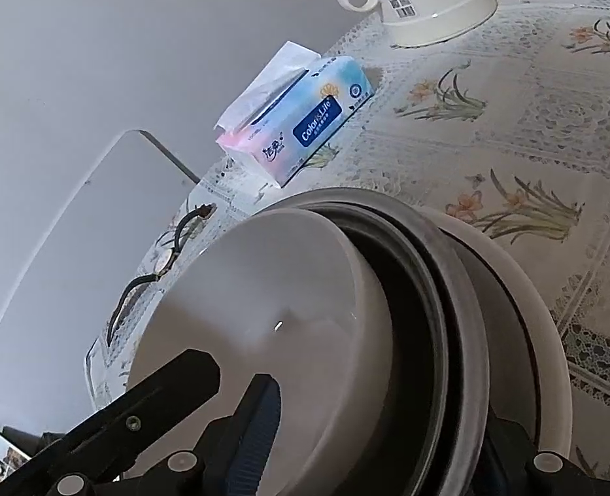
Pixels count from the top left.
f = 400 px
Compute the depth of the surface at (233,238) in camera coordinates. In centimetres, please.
15.8 cm
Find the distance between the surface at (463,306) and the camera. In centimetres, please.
9.3 cm
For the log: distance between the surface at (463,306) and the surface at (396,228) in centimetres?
3.7 cm
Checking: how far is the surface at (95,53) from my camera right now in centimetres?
71.0 cm
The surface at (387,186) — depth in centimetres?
25.7 cm
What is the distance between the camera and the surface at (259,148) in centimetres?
31.4 cm
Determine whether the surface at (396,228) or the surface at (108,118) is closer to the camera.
the surface at (396,228)
